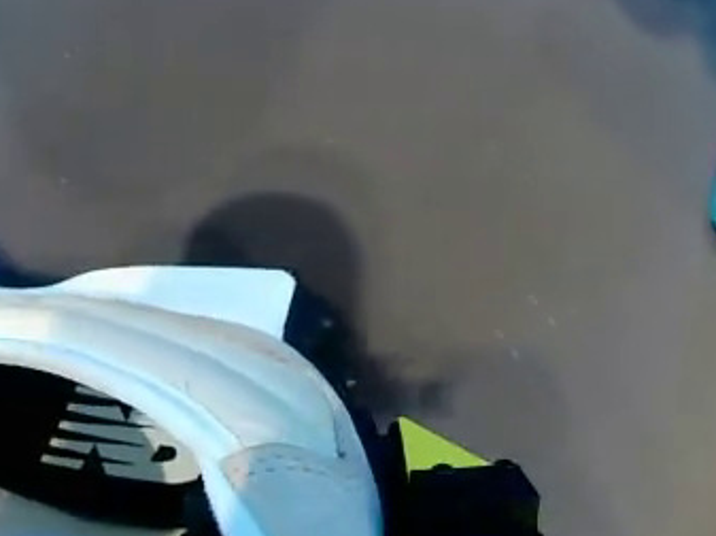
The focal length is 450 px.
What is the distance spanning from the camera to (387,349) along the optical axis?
0.18m

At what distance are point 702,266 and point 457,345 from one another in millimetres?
160

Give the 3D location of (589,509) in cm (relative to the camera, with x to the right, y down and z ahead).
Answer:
(13.1, 13.9, 20.4)

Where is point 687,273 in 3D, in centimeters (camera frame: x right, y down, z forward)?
(18.4, 0.4, 20.1)

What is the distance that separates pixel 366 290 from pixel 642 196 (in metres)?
0.15

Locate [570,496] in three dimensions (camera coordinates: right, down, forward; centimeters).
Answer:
(11.5, 12.5, 20.1)

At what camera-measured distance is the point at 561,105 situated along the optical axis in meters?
0.18

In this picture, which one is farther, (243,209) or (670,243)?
(670,243)

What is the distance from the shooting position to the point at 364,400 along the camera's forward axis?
7.20 inches

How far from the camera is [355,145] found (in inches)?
6.90

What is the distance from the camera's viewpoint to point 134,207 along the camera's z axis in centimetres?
16.6

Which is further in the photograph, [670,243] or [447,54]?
[670,243]

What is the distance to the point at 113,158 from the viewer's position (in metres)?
0.16

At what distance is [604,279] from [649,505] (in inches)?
6.37

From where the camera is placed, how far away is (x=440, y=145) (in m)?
0.18

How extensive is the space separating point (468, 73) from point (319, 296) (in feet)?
0.38

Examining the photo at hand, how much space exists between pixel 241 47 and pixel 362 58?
0.05 meters

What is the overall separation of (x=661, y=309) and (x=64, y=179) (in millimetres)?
298

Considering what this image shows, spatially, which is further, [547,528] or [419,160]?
[547,528]

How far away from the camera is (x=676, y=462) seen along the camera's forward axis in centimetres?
21.2

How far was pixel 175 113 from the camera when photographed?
6.51 inches
